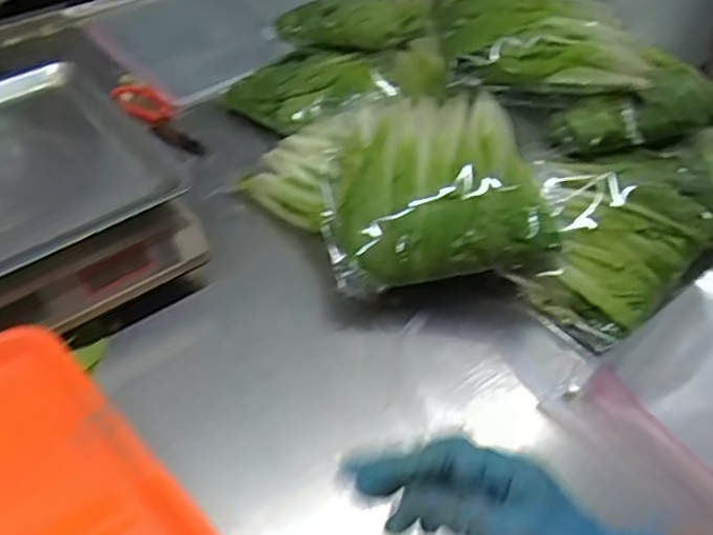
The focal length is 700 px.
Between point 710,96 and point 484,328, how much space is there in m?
0.33

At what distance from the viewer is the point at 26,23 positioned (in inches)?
36.57

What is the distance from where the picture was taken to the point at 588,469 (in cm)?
57.0

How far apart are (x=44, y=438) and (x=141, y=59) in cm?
62.8

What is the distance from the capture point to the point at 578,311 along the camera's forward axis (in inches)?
24.94

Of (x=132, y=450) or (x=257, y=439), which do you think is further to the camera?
(x=257, y=439)

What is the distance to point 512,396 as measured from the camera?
604mm

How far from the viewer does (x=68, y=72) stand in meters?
0.69

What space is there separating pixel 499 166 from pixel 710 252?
0.24 meters

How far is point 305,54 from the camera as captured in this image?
0.85 meters

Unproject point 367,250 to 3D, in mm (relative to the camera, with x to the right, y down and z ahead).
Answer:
(9, -16, 628)

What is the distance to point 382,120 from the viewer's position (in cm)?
67.5

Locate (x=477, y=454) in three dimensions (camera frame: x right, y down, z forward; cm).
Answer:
(6.4, 9.9, 37.1)

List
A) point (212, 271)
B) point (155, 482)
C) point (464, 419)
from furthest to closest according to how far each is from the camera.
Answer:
point (212, 271)
point (464, 419)
point (155, 482)

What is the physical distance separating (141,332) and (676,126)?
0.55 meters

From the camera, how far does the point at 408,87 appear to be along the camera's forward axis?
780 millimetres

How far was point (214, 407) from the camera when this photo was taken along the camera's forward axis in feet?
2.06

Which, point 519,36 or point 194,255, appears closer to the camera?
point 194,255

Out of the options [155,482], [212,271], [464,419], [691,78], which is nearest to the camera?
[155,482]

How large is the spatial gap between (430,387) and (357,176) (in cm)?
20.4

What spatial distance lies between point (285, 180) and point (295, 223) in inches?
1.76

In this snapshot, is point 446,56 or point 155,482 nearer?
point 155,482

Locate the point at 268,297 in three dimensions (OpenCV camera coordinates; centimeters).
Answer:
(-8.2, 2.8, 65.1)
